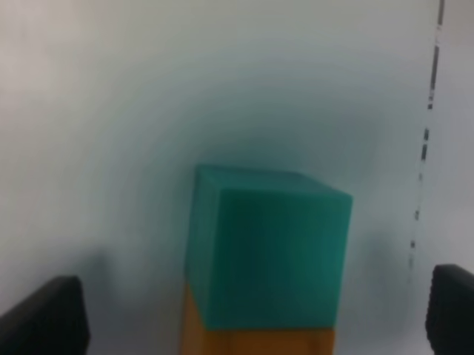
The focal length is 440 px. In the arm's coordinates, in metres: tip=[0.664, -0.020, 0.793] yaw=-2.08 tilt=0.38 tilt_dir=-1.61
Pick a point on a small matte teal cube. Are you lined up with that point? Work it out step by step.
Small matte teal cube: at (269, 229)
Where the gripper would land: (252, 294)
Offset right in the image ~ 0.003 m
Offset up in the image ~ 0.019 m
Image right, in the arm's axes = (cos(yaw), sin(yaw)) = (cos(-2.08), sin(-2.08)) = (-0.487, -0.873)
Image up, in the arm's axes = (-sin(yaw), cos(yaw)) = (0.873, -0.487)
Move = offset right * image right + offset up * image up = 0.003 * (-0.487, -0.873) + 0.019 * (0.873, -0.487) = (0.015, -0.012) m
Goal = tip + move = (0.664, -0.020) + (0.015, -0.012) = (0.679, -0.032) m
Distance to move = sqrt(0.015**2 + (-0.012)**2) = 0.019 m
Lined up (within 0.02 m)? 0.019 < 0.02, so yes
